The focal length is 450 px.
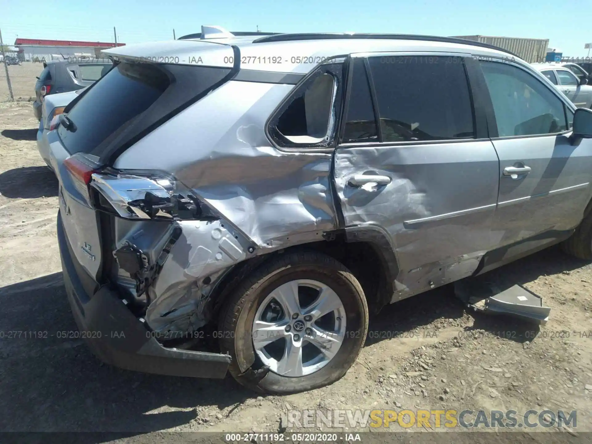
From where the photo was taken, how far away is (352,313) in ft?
9.11

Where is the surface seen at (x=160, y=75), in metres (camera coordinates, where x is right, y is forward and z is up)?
(-0.70, 2.34, 0.75)

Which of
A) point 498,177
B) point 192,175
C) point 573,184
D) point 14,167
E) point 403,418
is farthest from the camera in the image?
point 14,167

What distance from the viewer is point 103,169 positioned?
2.14 metres

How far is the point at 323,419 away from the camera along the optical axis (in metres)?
2.58

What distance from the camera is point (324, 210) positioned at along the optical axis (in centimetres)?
247

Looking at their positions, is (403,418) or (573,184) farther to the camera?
(573,184)

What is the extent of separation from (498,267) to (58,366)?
3.49 meters

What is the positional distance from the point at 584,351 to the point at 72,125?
12.3 feet

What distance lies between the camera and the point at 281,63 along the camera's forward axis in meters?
2.39

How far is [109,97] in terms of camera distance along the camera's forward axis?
8.63 ft

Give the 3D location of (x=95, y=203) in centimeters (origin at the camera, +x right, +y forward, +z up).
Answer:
(-95, 215, 9)

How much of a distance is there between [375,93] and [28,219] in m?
4.54

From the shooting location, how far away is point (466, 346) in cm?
324

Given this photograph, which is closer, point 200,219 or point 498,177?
point 200,219

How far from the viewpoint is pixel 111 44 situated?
27906 mm

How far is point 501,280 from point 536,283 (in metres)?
0.37

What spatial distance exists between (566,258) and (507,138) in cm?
210

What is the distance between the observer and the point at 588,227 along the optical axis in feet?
14.1

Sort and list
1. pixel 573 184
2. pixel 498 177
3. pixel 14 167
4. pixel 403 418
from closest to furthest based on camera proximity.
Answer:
pixel 403 418
pixel 498 177
pixel 573 184
pixel 14 167

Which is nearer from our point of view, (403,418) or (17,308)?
(403,418)

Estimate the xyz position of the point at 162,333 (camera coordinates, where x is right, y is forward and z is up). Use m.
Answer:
(-0.68, 2.33, -0.57)

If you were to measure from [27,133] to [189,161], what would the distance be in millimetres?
10639
